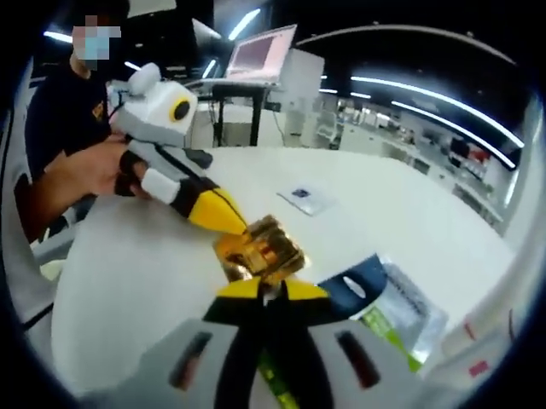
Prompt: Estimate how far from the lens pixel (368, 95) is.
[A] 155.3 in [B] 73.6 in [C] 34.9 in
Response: [A] 155.3 in

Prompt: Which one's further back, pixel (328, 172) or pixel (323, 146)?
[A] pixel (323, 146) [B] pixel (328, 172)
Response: [A] pixel (323, 146)

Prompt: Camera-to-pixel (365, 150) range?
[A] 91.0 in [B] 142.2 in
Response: [A] 91.0 in

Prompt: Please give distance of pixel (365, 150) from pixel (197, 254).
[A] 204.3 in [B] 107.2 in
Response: [B] 107.2 in

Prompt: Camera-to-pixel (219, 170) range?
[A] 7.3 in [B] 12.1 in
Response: [B] 12.1 in

